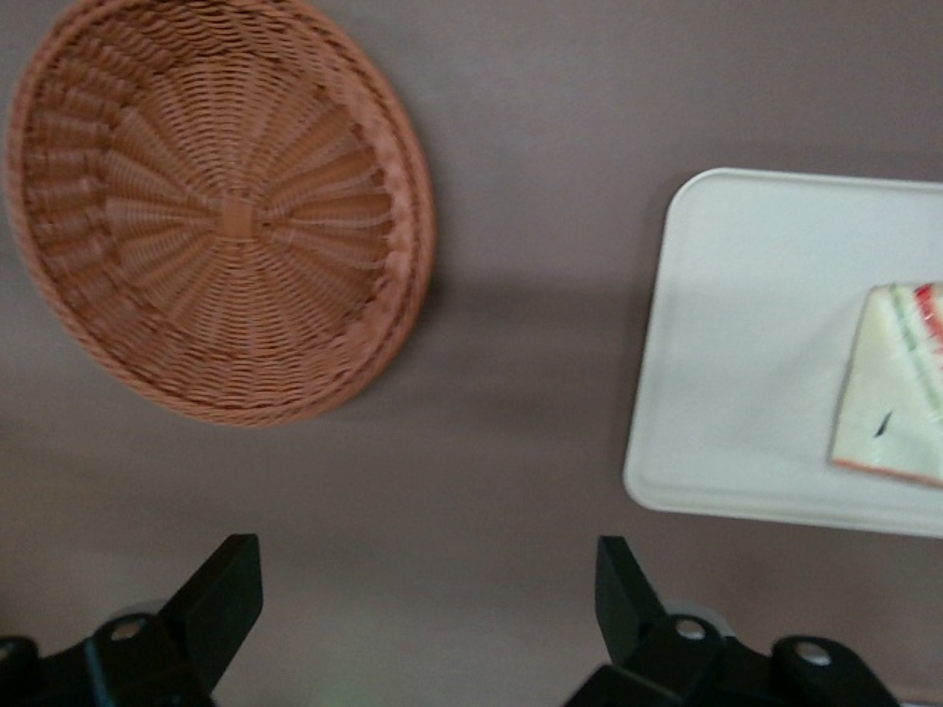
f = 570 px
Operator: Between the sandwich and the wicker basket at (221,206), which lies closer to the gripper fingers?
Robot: The wicker basket — that one's closer.
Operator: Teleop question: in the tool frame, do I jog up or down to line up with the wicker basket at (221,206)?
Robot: For pointing at the wicker basket at (221,206), the required vertical shift in gripper coordinates is up.
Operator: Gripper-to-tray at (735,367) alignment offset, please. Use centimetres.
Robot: 21.1 cm right and 0.3 cm up to line up with the tray.
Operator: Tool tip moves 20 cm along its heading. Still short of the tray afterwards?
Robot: yes
